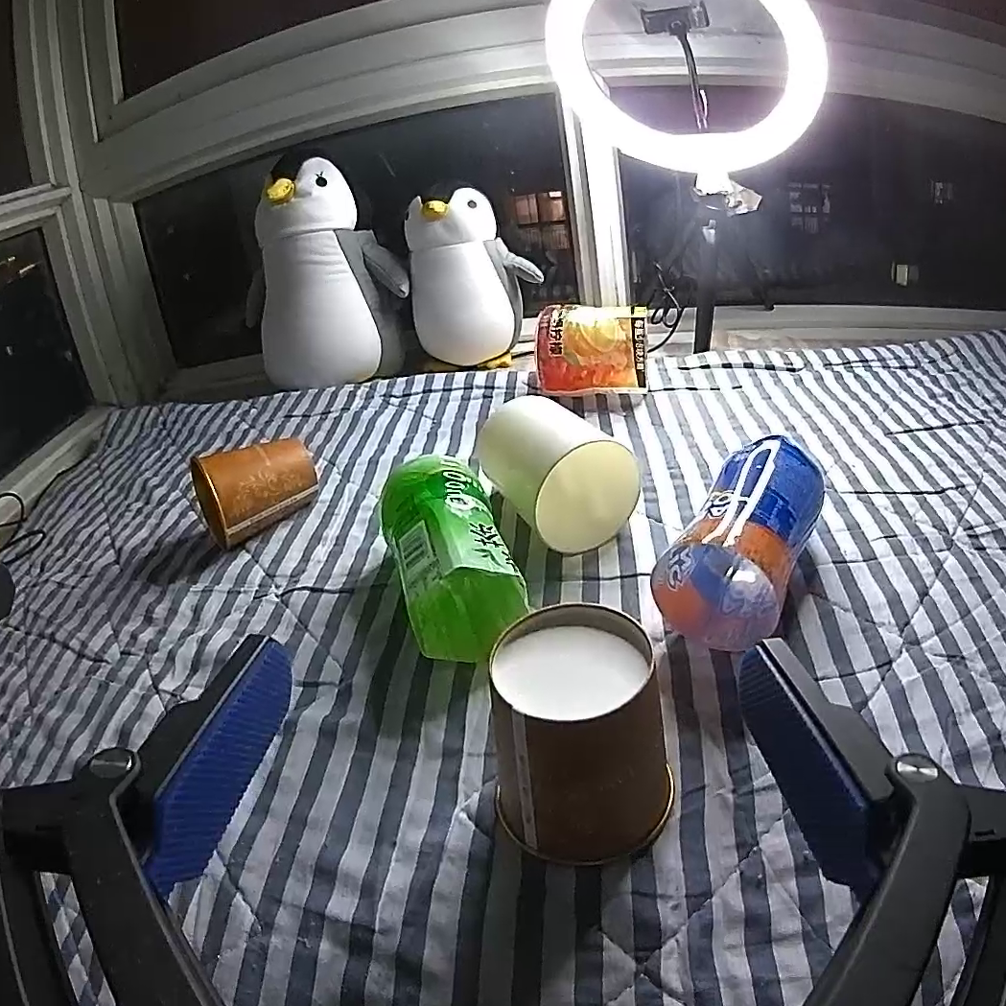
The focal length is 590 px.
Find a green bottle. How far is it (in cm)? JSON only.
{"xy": [463, 589], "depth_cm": 27.5}
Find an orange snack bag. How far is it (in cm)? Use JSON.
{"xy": [586, 346], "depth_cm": 50.6}
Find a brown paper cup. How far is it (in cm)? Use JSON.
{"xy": [586, 792], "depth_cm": 17.5}
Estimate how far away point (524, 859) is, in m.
0.20
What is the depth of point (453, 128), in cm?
63.7
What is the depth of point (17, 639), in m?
0.34
